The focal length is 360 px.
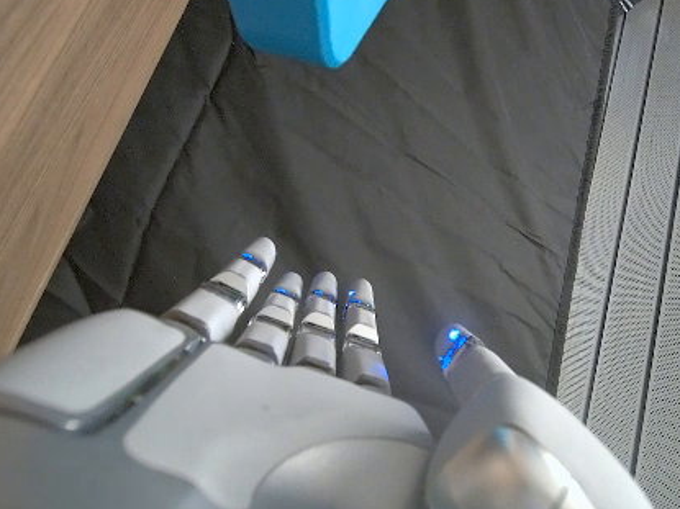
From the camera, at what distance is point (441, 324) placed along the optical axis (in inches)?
24.35

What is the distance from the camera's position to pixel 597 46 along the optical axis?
90.5cm

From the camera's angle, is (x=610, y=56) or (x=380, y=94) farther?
(x=610, y=56)

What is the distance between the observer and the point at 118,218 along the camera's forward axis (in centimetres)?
47.6

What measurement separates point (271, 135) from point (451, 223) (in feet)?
1.113

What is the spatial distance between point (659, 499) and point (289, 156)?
55.57 inches

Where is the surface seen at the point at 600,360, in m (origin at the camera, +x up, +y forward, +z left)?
(-0.389, 1.304, -1.031)

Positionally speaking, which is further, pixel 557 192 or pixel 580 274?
pixel 580 274

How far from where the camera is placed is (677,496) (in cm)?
94.0

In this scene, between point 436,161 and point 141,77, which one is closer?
point 141,77

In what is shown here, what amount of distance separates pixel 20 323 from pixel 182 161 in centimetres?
23.8

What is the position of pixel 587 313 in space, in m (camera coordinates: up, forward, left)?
(-0.232, 1.422, -1.055)

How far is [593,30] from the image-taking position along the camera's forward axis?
908 millimetres

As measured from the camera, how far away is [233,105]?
548 mm

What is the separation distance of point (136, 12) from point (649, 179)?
5.887 feet

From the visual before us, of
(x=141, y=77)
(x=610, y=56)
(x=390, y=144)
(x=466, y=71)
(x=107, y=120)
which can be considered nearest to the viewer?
(x=107, y=120)

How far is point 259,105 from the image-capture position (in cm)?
56.1

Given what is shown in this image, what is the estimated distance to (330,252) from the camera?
22.18 inches

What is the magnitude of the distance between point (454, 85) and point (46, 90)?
2.068 feet

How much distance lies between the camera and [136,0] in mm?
386

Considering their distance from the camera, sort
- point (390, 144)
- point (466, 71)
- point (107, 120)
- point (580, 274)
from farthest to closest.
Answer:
point (580, 274) > point (466, 71) > point (390, 144) > point (107, 120)

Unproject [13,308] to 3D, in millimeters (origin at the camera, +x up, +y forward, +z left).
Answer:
(-50, 383, 307)

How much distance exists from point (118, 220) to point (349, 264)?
0.301 m
